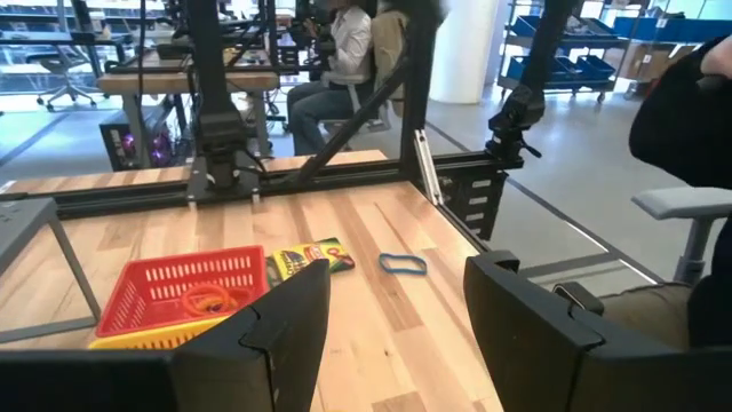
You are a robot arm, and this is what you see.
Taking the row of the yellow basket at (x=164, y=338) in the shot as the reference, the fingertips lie above it.
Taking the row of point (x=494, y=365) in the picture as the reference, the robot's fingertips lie above it.
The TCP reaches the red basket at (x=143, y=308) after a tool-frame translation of 26.8 cm to the left, 19.4 cm down and 25.8 cm forward.
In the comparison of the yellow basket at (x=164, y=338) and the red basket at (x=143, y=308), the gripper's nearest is the yellow basket.
